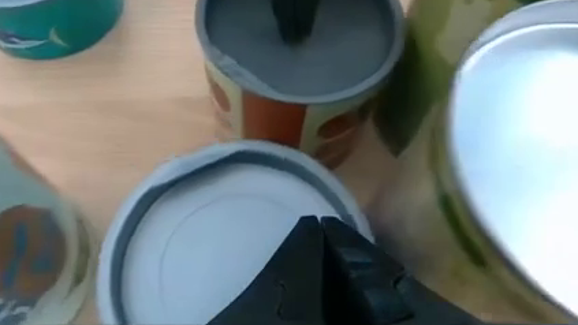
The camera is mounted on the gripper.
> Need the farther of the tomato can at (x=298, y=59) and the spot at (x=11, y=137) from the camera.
spot at (x=11, y=137)
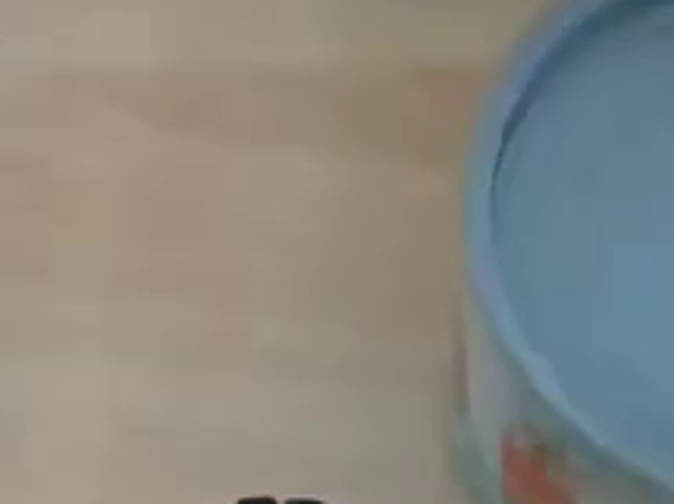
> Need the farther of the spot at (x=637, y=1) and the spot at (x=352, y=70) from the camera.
spot at (x=352, y=70)
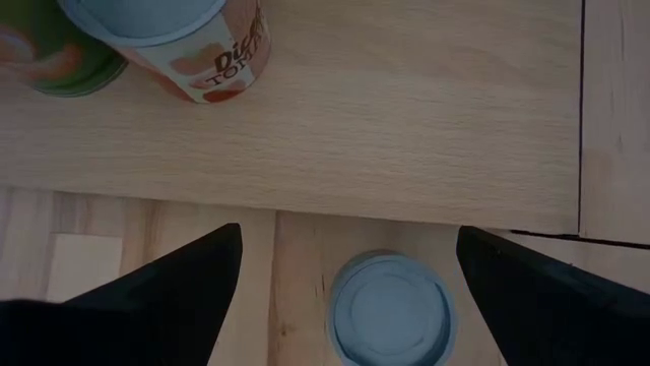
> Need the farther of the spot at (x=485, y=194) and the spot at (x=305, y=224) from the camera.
spot at (x=305, y=224)
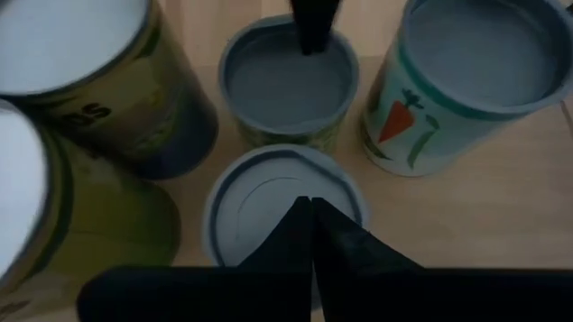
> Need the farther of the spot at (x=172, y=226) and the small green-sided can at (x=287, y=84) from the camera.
spot at (x=172, y=226)
